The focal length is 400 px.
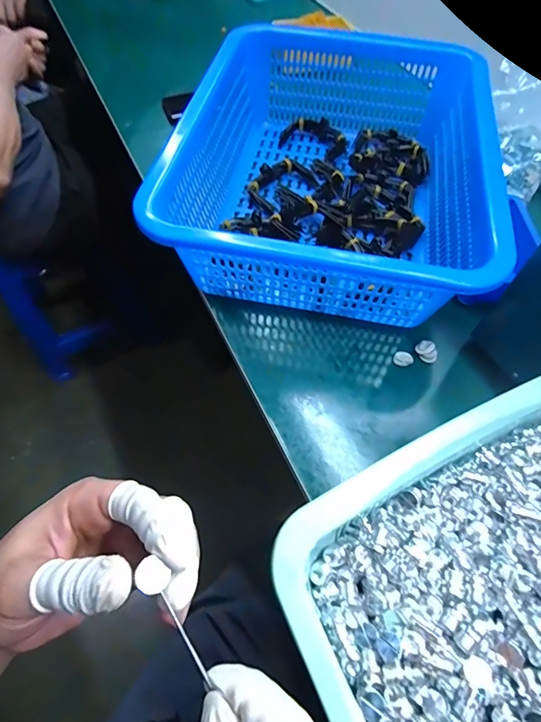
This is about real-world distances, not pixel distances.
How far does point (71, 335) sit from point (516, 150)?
1139 mm

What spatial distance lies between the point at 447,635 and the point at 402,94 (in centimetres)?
69.7

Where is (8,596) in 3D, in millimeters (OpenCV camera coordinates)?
(-109, 98, 167)

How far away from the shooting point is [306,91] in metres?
0.639

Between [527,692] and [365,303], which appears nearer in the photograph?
[527,692]

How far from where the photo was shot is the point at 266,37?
1.896 feet

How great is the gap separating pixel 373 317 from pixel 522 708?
34.2 cm

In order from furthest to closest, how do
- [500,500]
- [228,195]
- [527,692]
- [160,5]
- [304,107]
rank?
[160,5]
[304,107]
[228,195]
[500,500]
[527,692]

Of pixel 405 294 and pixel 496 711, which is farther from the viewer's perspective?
pixel 405 294

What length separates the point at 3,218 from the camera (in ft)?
2.697

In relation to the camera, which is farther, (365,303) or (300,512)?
(365,303)

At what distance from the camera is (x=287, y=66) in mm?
615

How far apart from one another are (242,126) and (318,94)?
13.6 centimetres

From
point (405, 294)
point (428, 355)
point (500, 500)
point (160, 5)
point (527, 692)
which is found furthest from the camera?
point (160, 5)

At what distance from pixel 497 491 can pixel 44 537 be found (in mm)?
296

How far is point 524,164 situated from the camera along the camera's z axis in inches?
22.76

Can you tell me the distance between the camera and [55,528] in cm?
19.5

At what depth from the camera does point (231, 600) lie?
49.7 cm

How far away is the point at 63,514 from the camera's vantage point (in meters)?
0.197

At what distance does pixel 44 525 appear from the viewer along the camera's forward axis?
0.194 metres

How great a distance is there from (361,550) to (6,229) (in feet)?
3.033

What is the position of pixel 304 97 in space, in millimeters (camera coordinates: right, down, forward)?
(54, -423, 646)

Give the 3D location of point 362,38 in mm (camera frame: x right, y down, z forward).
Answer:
(134, -467, 582)
